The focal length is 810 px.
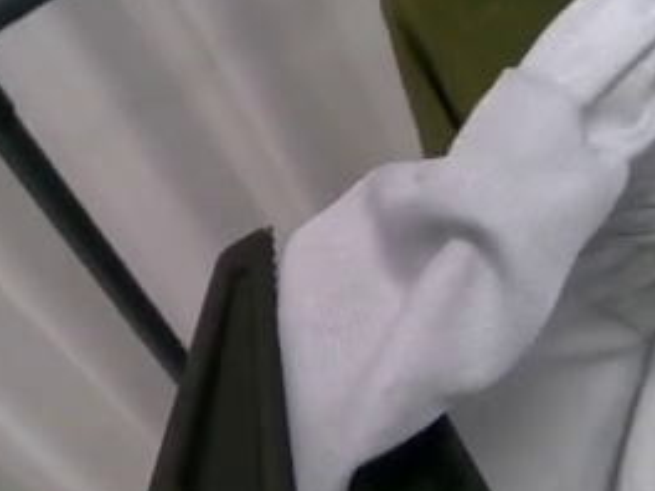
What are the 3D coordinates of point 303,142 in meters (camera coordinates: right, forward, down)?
(-0.039, 1.094, -0.137)

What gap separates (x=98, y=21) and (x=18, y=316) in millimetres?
464

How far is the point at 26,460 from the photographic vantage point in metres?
1.285

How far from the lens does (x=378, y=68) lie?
1.072 metres

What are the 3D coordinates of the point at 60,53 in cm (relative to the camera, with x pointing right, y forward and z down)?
(-31.2, 90.6, -22.3)

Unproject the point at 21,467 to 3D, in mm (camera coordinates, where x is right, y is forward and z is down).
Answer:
(-520, 1287, 375)

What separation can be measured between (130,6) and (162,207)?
0.950 ft

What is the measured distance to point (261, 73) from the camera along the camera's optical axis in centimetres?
101.7

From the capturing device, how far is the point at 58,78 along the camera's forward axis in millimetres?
923

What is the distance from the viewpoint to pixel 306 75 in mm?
1045

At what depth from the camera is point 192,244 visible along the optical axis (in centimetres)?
114.3

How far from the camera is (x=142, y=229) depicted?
43.71 inches

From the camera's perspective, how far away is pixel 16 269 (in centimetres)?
107.8

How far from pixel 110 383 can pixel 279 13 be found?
0.633 meters

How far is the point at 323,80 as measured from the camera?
106.1cm
